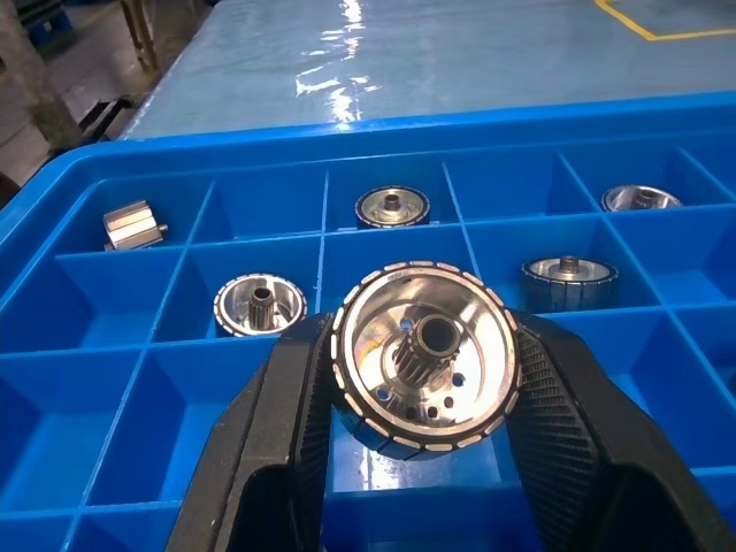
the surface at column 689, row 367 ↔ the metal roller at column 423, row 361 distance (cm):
10
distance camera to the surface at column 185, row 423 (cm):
16
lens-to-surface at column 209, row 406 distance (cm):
16
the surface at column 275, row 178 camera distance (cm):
20
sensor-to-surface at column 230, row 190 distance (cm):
21
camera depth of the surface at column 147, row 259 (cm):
18
